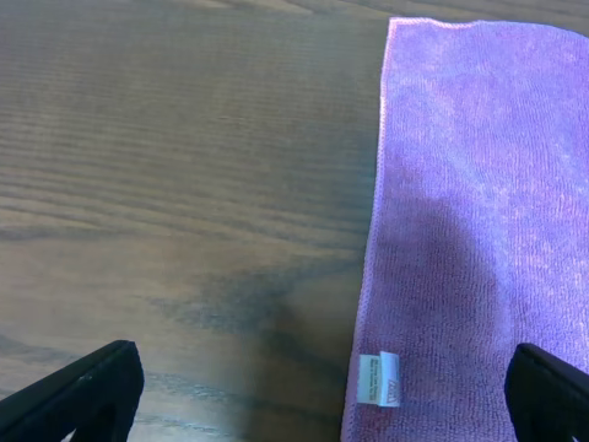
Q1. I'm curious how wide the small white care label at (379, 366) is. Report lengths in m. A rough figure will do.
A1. About 0.02 meters.

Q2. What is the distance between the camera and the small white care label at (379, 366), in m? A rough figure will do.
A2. Maybe 0.19 meters.

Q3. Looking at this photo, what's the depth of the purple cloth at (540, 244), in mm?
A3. Around 214 millimeters.

